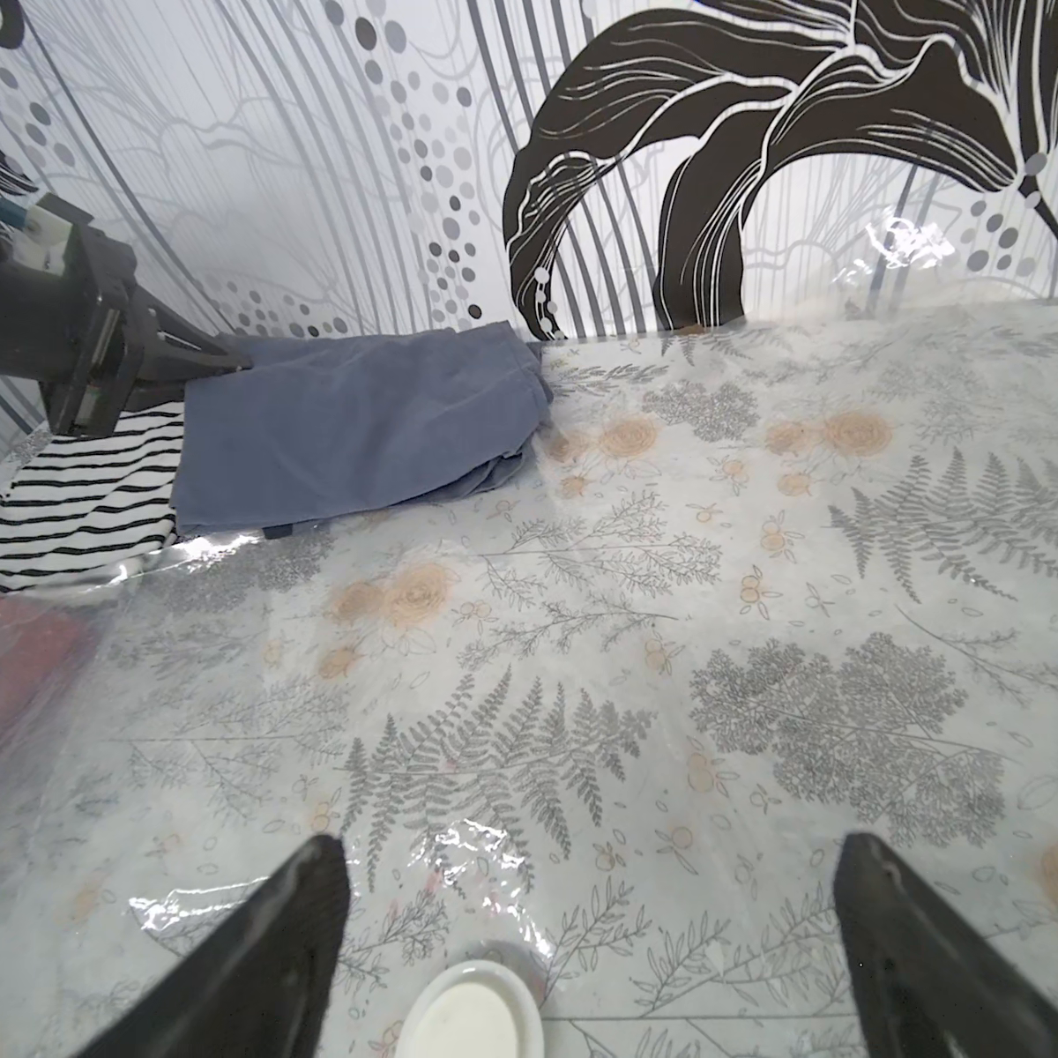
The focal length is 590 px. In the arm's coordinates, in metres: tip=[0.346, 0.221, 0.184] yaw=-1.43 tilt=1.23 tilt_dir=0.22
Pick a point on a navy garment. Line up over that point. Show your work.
Navy garment: pixel (355, 424)
Where the gripper would land: (688, 1018)
Offset right in the picture ≈ -0.198 m
Offset up in the picture ≈ 0.307 m
Picture right, in the arm's axes = (cos(yaw), sin(yaw)) = (cos(-1.43), sin(-1.43)) = (0.140, -0.990)
Picture up, in the arm's axes = (-sin(yaw), cos(yaw)) = (0.990, 0.140)
Move = offset right * picture right + offset up * picture up = -0.198 * (0.140, -0.990) + 0.307 * (0.990, 0.140) = (0.276, 0.239) m
New position = tip + move = (0.346, 0.221) + (0.276, 0.239) = (0.622, 0.460) m
Length of the move = sqrt(0.276^2 + 0.239^2) = 0.365 m
Lined up before moving (within 0.02 m)? 0.365 >= 0.02, so no
